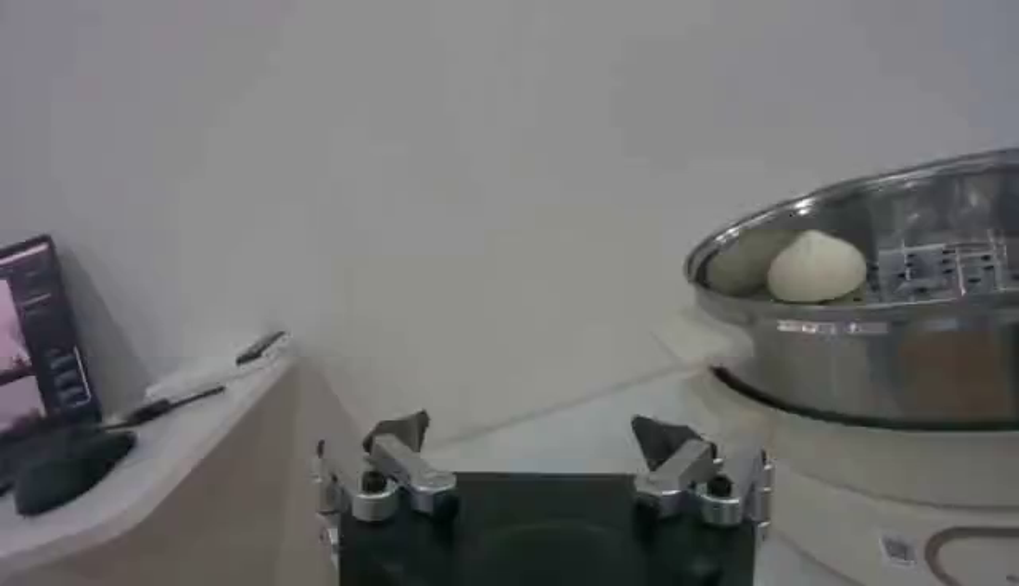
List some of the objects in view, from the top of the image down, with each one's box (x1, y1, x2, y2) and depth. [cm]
- metal steamer pot: [686, 150, 1019, 430]; 25.2 cm
- white steamed bun: [767, 231, 866, 303]; 43.8 cm
- black tablet: [0, 236, 100, 435]; 66.7 cm
- white electric cooker: [658, 309, 1019, 586]; 32.0 cm
- black pen: [105, 385, 226, 428]; 61.0 cm
- black computer mouse: [14, 432, 135, 516]; 45.7 cm

